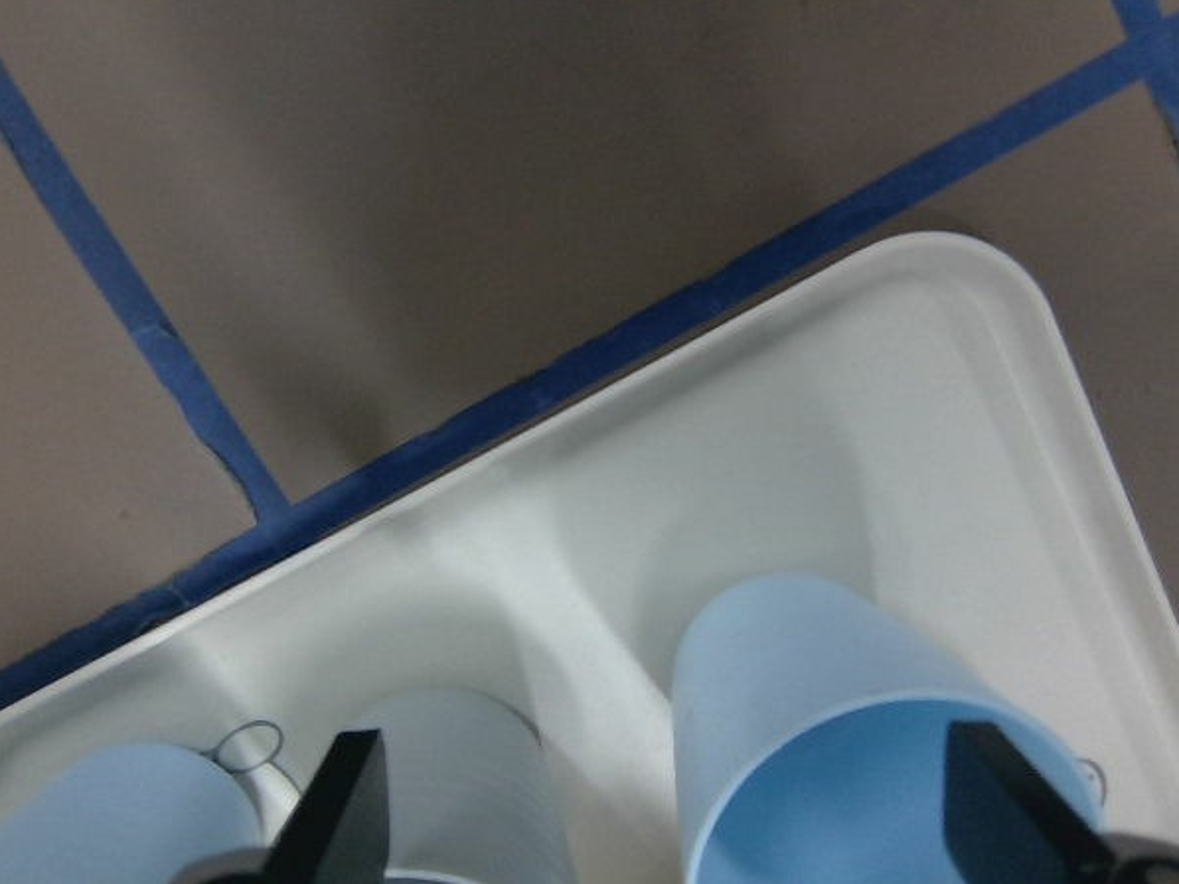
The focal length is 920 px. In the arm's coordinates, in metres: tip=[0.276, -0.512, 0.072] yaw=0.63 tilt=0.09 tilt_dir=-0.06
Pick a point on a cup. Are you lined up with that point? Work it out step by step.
Cup: pixel (816, 705)
Spot straight below the gripper: (617, 591)
Error right in the picture ≈ 0.030 m
Error up in the picture ≈ 0.002 m
Picture right, in the arm's axes = (cos(yaw), sin(yaw)) = (cos(0.63), sin(0.63)) = (0.808, 0.589)
Picture up, in the arm's axes = (-sin(yaw), cos(yaw)) = (-0.589, 0.808)
Move = error right × picture right + error up × picture up = 0.030 × (0.808, 0.589) + 0.002 × (-0.589, 0.808) = (0.023, 0.019) m
Target = tip + move = (0.276, -0.512) + (0.023, 0.019) = (0.299, -0.493) m
Length of the move = √(0.023² + 0.019²) = 0.030 m
Lined up (within 0.02 m)? 0.030 ≥ 0.02, so no
